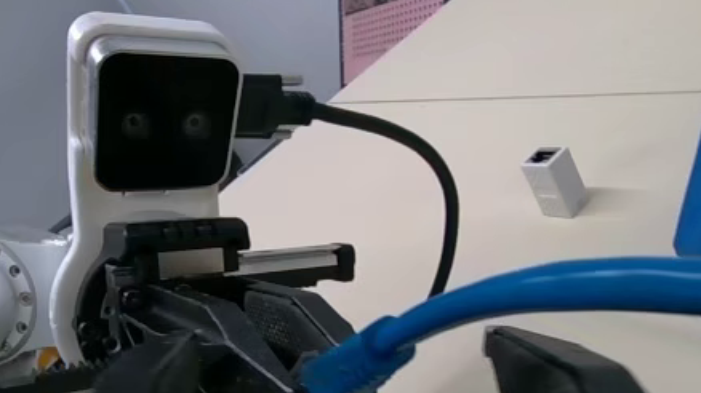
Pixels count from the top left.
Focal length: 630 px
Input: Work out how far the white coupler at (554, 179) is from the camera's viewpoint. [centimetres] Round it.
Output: It's 31cm away.
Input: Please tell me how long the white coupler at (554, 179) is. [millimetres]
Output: Approximately 39mm.
